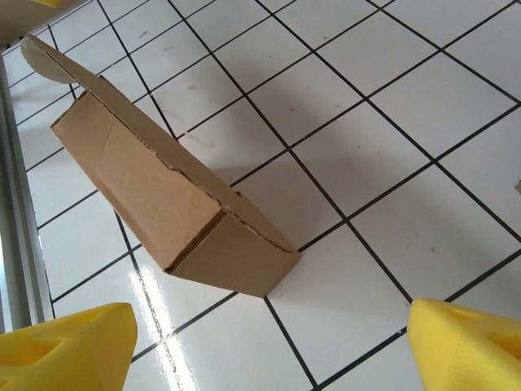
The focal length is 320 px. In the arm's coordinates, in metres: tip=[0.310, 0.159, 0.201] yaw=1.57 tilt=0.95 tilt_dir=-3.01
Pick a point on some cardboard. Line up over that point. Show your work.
Cardboard: pixel (203, 232)
Spot straight below the gripper: (311, 347)
Gap right in the picture ≈ -0.038 m
Gap up in the picture ≈ 0.045 m
Picture right, in the arm's axes = (cos(yaw), sin(yaw)) = (cos(1.57), sin(1.57)) = (0.001, 1.000)
Picture up, in the arm's axes = (-sin(yaw), cos(yaw)) = (-1.000, 0.001)
Move = gap right × picture right + gap up × picture up = -0.038 × (0.001, 1.000) + 0.045 × (-1.000, 0.001) = (-0.045, -0.038) m
Target = tip + move = (0.310, 0.159) + (-0.045, -0.038) = (0.265, 0.121) m
Distance to move = √((-0.045)² + (-0.038)²) = 0.059 m
Already lined up (within 0.02 m)? 0.059 ≥ 0.02, so no
